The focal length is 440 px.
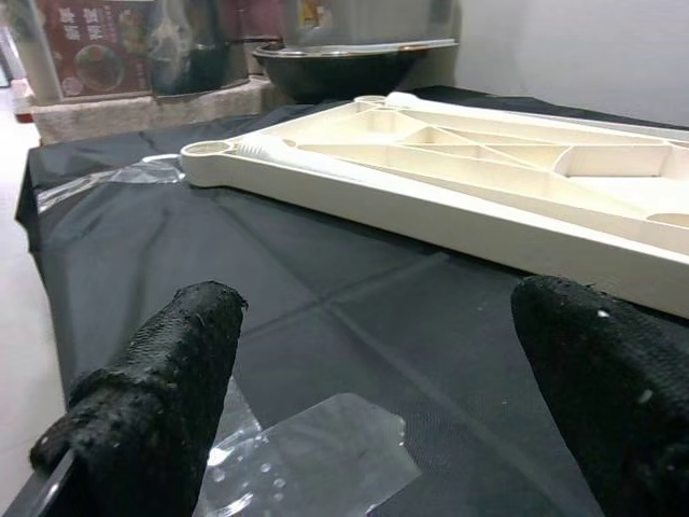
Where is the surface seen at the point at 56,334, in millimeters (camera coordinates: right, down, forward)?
(-175, 47, 260)

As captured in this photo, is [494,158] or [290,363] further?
[494,158]

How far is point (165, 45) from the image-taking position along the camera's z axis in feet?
3.17

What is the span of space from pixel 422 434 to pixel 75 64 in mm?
1042

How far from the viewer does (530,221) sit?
0.994 feet

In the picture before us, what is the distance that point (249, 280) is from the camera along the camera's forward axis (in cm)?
30.6

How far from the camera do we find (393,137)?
58.8cm

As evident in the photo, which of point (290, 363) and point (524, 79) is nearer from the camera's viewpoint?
point (290, 363)

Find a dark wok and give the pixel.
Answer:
[346, 67]

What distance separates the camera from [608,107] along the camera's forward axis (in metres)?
0.76

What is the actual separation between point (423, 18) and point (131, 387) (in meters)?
0.97

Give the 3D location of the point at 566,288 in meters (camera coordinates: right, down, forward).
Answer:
(0.043, 0.007, 0.087)

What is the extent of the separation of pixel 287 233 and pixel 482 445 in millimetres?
235

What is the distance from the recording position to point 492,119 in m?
0.55

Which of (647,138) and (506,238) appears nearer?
(506,238)

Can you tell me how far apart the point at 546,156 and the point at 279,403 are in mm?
381

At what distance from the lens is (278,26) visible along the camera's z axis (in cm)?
101.6

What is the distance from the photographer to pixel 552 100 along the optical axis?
2.713ft
